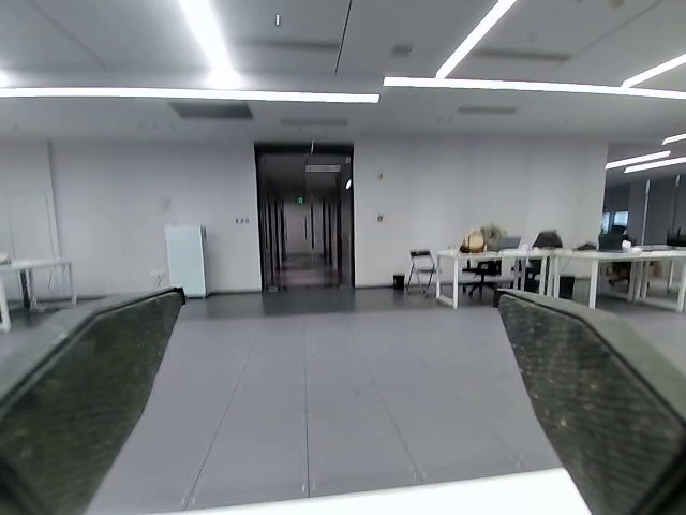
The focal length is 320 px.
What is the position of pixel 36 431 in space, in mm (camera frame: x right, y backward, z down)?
(-60, -63, 31)

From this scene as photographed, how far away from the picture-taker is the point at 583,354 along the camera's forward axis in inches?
2.72

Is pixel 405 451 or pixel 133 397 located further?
pixel 405 451

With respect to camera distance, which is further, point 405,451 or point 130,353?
point 405,451

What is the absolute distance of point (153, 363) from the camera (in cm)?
8.9

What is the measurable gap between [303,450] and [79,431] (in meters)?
1.605

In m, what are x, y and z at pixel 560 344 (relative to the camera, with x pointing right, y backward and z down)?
(0.050, -0.074, 0.016)

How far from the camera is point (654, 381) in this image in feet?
0.198

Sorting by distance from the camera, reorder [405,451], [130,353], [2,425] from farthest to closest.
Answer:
[405,451] → [130,353] → [2,425]

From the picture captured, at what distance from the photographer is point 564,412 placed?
0.075m

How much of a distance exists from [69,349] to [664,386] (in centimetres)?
11.5

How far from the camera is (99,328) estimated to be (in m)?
0.071

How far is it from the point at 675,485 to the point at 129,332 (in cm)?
11.6

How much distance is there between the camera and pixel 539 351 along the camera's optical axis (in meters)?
0.081

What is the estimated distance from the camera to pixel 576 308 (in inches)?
2.94

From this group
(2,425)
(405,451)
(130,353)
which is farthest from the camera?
(405,451)

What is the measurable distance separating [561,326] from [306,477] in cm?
149.6

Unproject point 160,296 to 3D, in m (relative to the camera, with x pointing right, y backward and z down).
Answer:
(-0.050, -0.090, 0.006)

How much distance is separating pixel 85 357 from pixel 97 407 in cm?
1.3

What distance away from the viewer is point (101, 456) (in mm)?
76

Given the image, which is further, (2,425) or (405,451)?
(405,451)

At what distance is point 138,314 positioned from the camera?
81 mm

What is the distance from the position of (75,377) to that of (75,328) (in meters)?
0.010
